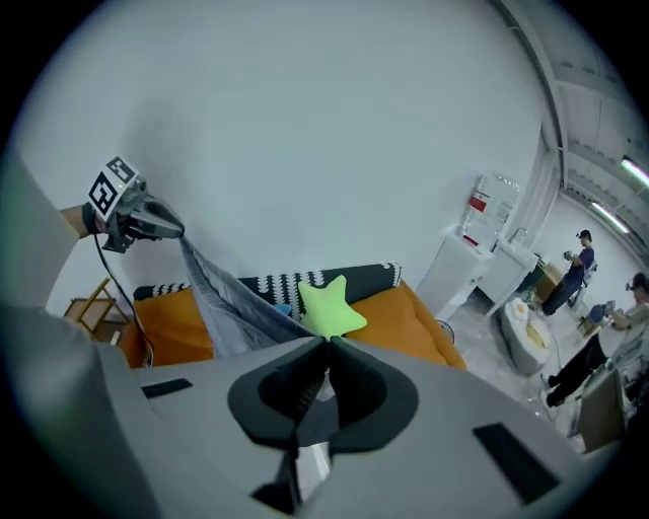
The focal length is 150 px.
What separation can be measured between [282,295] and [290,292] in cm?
4.1

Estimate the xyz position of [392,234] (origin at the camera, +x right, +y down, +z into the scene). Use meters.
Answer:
(0.352, -0.136, 0.776)

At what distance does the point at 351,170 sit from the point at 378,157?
0.128 meters

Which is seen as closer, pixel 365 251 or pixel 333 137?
pixel 333 137

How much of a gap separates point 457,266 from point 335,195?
93.4cm

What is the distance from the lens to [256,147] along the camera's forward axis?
1.313 feet

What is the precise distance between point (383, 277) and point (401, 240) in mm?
232

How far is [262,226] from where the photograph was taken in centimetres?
57.3

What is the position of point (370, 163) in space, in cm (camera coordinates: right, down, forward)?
(17.0, -37.8, 52.9)

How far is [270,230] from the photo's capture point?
0.593 metres

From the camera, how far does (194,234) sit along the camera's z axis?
49.8 cm

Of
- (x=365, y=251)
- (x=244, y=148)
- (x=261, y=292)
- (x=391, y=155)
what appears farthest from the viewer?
(x=365, y=251)

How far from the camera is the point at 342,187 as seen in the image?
0.562m

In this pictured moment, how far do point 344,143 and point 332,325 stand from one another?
725 mm

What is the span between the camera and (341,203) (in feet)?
1.979

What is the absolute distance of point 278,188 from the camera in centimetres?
50.3

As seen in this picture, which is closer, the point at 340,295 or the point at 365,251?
the point at 340,295

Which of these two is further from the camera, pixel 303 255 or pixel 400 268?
pixel 400 268

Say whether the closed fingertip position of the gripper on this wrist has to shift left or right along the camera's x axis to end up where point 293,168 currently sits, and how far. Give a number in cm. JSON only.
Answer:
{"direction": "left", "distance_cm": 10.9}

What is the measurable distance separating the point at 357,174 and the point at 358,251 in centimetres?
38.0

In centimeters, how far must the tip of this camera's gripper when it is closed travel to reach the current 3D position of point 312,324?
62.0

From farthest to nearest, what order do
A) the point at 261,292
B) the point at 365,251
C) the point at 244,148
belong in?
the point at 365,251
the point at 261,292
the point at 244,148

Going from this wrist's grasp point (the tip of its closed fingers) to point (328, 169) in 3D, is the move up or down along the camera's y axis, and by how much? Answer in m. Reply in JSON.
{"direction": "up", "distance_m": 0.382}

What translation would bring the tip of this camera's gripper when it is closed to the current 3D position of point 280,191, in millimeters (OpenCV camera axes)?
(-162, -303, 406)

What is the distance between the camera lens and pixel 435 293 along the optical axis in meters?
1.037

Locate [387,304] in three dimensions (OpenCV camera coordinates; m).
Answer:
(0.305, 0.224, 0.723)

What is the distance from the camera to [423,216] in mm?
753
